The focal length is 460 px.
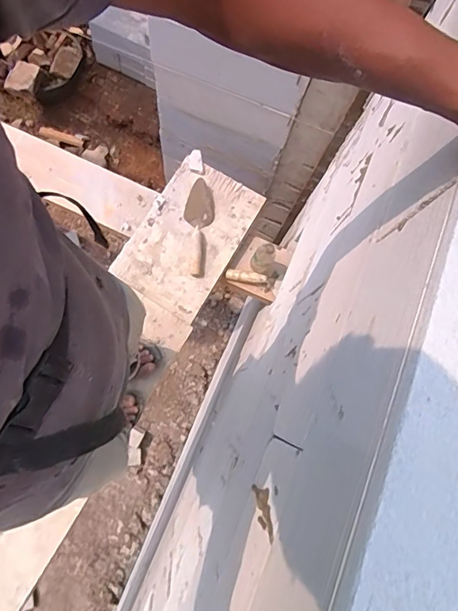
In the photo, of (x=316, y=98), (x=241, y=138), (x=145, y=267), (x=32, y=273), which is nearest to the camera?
(x=32, y=273)

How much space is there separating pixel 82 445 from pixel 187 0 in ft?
1.145

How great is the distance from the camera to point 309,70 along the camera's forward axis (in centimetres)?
33.2

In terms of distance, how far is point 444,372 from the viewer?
32.8 centimetres

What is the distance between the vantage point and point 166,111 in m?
1.663

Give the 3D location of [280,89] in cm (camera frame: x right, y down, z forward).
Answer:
(15.3, -65.3, 129.1)

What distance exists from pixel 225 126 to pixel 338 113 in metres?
0.492

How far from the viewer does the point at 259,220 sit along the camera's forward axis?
233.9 centimetres

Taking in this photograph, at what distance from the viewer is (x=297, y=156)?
5.302 ft

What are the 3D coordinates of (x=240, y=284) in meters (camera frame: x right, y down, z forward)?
(0.036, -0.088, 1.531)

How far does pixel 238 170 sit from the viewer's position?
188.8 cm

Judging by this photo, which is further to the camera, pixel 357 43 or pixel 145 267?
pixel 145 267

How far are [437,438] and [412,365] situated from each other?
4.6cm

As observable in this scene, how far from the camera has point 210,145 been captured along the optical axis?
5.823ft

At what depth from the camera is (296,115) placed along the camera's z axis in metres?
1.377

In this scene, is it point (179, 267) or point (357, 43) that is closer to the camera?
point (357, 43)

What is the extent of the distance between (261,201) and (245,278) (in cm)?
27.6

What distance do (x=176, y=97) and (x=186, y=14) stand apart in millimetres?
1348

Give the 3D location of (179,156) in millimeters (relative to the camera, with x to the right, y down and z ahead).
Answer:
(-220, -681, 1958)

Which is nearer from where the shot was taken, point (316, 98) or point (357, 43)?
point (357, 43)

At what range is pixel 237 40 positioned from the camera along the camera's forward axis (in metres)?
0.326

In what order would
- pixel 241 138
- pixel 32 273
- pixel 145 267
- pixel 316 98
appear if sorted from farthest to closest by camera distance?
pixel 241 138 → pixel 145 267 → pixel 316 98 → pixel 32 273

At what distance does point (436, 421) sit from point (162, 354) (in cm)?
110.6
